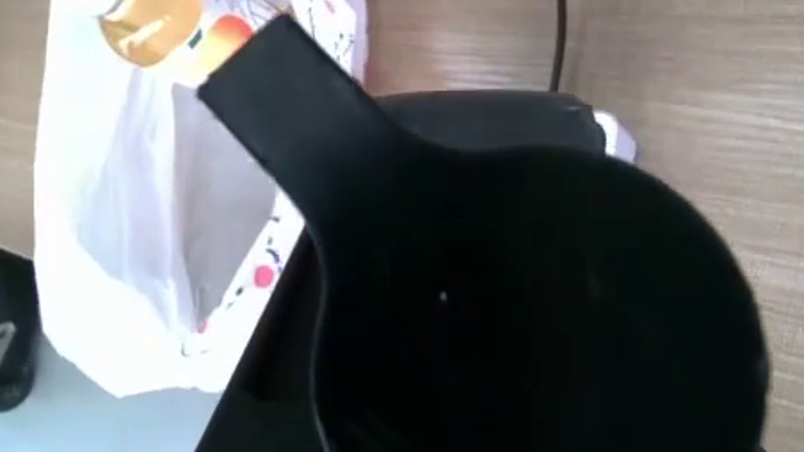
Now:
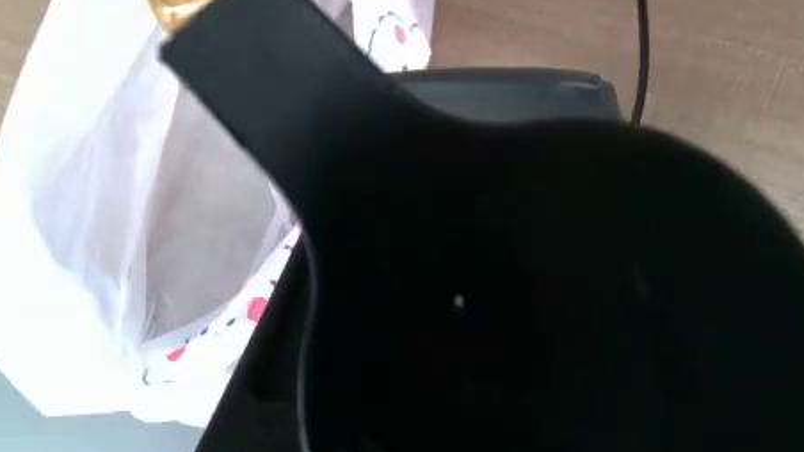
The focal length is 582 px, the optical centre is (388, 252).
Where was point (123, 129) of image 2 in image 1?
[135, 151]
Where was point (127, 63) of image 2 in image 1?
[123, 88]
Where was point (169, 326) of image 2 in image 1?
[214, 310]
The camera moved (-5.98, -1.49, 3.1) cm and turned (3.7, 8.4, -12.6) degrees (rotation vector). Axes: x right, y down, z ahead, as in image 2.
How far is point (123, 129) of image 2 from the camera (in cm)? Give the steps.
Match in image 1: (135, 151)
Lens distortion: small
With the camera's turn undone = (135, 151) rotated by (-3.7, -8.4, 12.6) degrees = (57, 117)
Parallax in x = 57 − 123 = -66 px
Pixels from centre = 57 − 388 = -331 px
Depth = (focal length × move right − pixels from centre × move ahead) / parallax = (582 × (-5.98) − (-331) × 3.1) / (-66) = (-3480.36 − (-1026.1)) / (-66) = -2454.26 / (-66) = 37.2 cm
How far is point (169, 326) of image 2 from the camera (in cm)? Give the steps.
Match in image 1: (214, 310)
Lens distortion: small
With the camera's turn undone = (214, 310) rotated by (-3.7, -8.4, 12.6) degrees = (102, 301)
Parallax in x = 102 − 169 = -67 px
Pixels from centre = 102 − 388 = -286 px
Depth = (focal length × move right − pixels from centre × move ahead) / parallax = (582 × (-5.98) − (-286) × 3.1) / (-67) = (-3480.36 − (-886.6)) / (-67) = -2593.76 / (-67) = 38.7 cm
